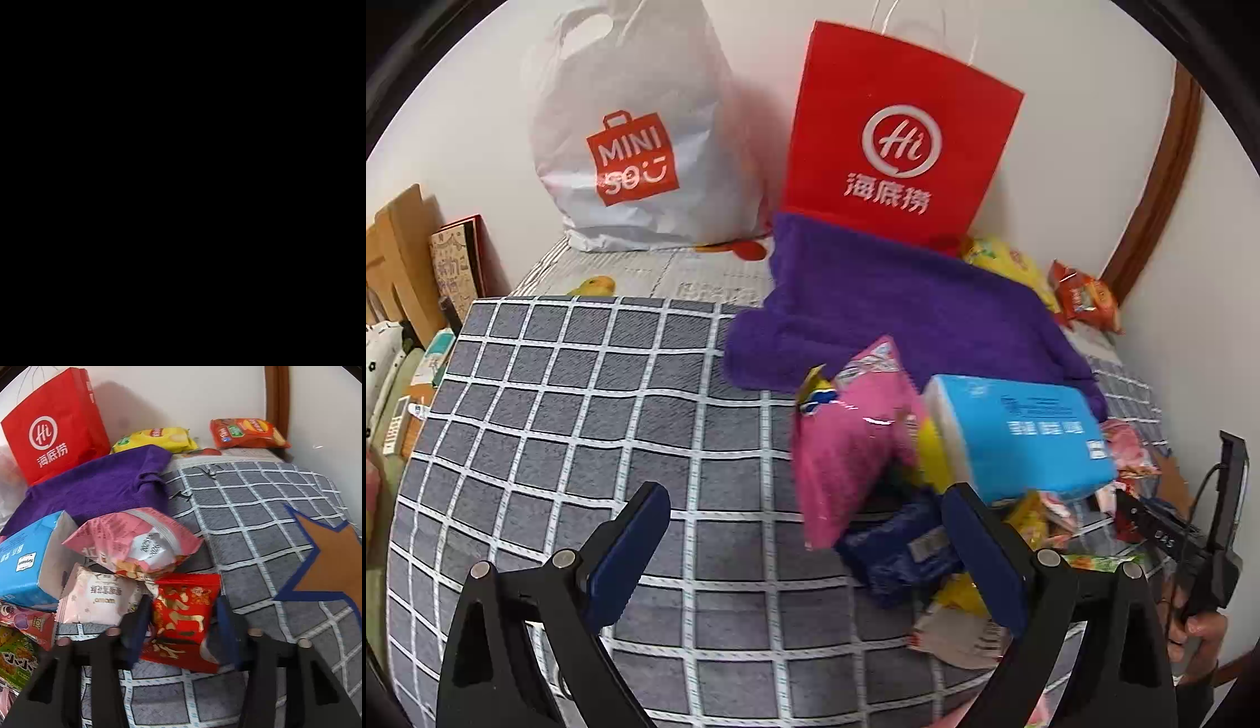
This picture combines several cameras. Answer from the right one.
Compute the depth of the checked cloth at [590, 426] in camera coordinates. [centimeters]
The depth is 18.9 centimeters.
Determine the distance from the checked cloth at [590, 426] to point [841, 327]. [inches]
The distance is about 7.6 inches.
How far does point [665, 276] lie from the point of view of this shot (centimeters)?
Maybe 30.1 centimeters.
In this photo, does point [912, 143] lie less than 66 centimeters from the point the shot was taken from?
Yes
